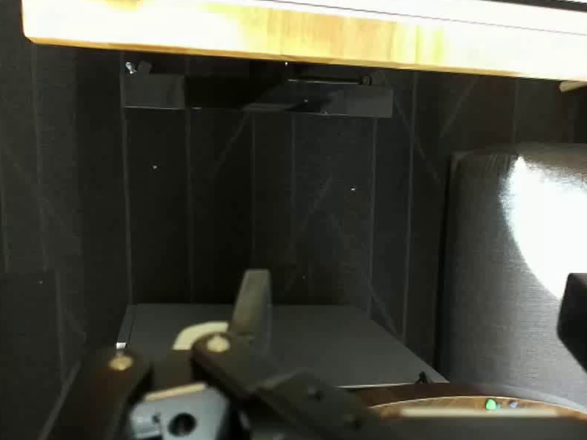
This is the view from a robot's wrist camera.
Q1. From the camera, how far is point 459,209?
A1. about 1.39 metres

Q2. I'd like the distance from the camera to point 222,297.
A2. about 1.42 metres

Q3. depth from camera for point 497,314
A3. about 1.21 metres

Q4. Let me know the depth of point 8,151.
A4. about 1.28 metres

Q5. how far is point 459,209 from point 8,151 in real life
A5. about 1.10 metres

Q6. From the viewpoint of this shot, is point 496,25 under 0.8 metres away? Reply YES or NO.
A6. YES

